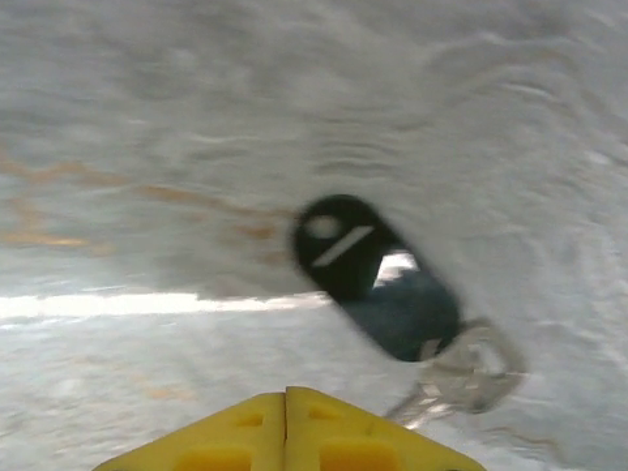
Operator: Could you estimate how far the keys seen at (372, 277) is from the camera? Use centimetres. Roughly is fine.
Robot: around 12 centimetres
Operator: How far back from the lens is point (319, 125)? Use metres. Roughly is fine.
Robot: around 0.11 metres
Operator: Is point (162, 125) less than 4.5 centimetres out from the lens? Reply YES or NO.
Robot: NO
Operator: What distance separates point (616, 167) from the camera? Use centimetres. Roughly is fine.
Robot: around 12 centimetres
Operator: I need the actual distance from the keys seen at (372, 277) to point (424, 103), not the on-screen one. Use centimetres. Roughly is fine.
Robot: around 4 centimetres
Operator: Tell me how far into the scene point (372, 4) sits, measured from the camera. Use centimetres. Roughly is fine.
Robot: around 10 centimetres
